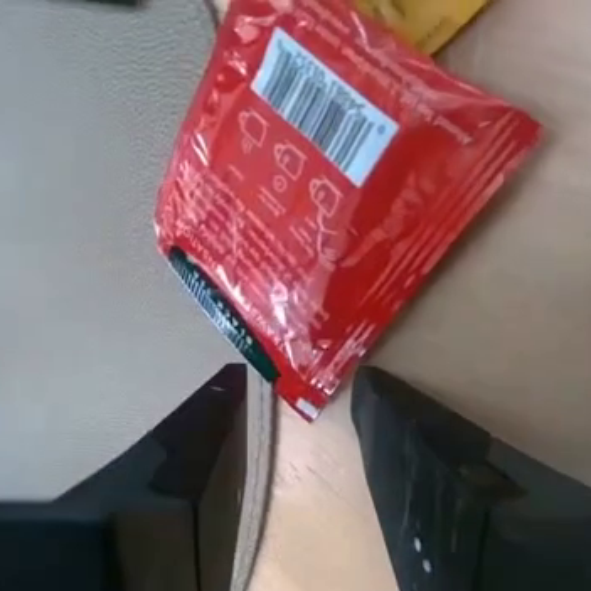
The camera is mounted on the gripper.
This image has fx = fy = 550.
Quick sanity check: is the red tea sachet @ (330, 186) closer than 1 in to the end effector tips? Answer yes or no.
no

